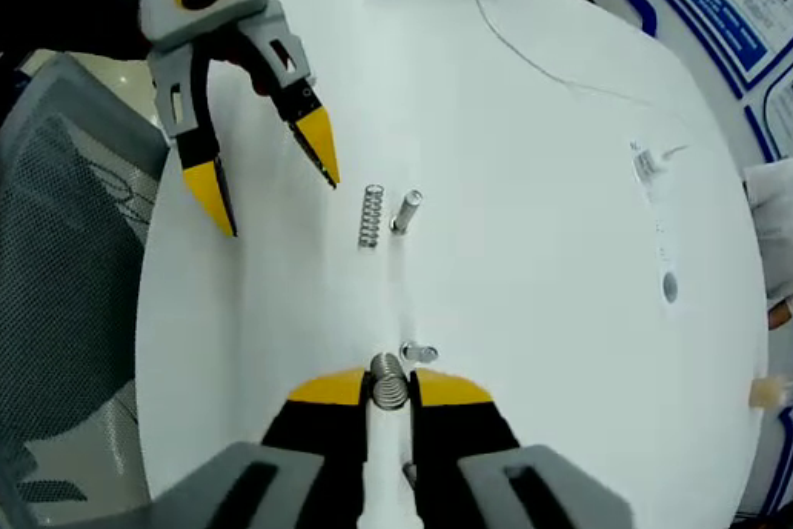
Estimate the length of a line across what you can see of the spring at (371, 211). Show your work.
True size ≈ 5.4 cm
Endpoints: (367, 246), (375, 185)
Size in pixels = √((375 − 367)² + (246 − 185)²) = 62 px
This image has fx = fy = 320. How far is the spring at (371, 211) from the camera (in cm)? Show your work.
Depth = focal length × true size ÷ size in pixels = 320 × 5.4 ÷ 62 = 27.9 cm
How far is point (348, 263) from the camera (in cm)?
25.8
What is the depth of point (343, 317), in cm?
24.3
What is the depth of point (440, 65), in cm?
36.0
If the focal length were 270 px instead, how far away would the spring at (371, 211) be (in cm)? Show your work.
Depth = focal length × true size ÷ size in pixels = 270 × 5.4 ÷ 62 = 23.5 cm
